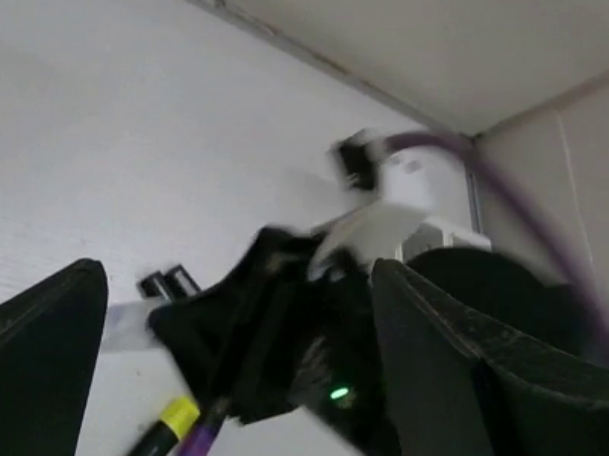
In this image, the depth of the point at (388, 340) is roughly 132 mm.
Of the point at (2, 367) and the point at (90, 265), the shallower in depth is the point at (2, 367).
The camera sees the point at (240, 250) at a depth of 654 mm.
